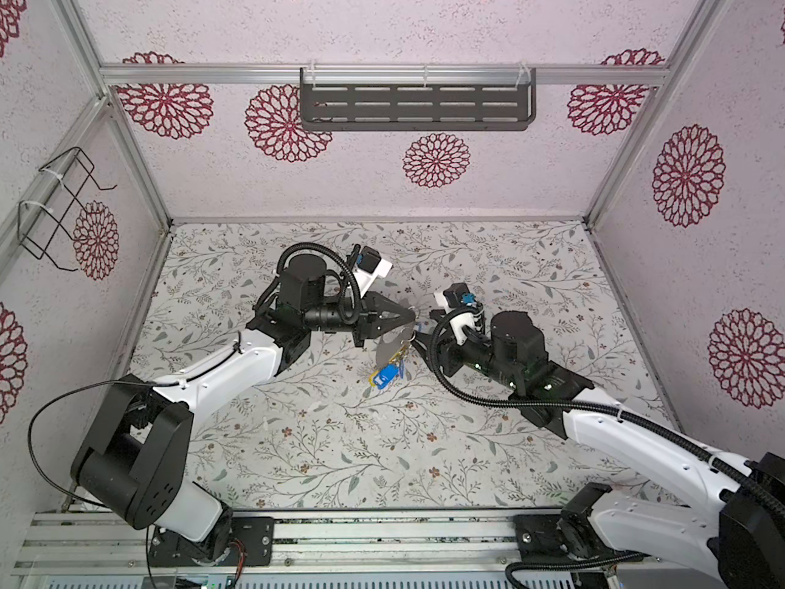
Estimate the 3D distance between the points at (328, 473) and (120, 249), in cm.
69.8
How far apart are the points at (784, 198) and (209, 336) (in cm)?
109.3
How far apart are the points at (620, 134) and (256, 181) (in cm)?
90.3
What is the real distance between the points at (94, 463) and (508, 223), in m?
1.084
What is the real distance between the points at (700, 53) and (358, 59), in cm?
67.8
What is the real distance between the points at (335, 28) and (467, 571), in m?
0.996
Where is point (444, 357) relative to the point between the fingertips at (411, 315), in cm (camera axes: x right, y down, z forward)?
4.5, 5.9, -4.9
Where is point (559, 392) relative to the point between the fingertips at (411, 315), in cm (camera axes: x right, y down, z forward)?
17.7, 8.4, -15.2
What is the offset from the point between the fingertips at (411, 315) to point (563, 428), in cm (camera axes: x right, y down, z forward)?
17.7, 12.6, -16.5
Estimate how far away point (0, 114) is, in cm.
70.9
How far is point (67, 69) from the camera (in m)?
0.875
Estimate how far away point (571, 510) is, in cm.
67.0
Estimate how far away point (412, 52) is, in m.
0.933
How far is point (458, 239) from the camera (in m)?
1.206
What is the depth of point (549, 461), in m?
0.844
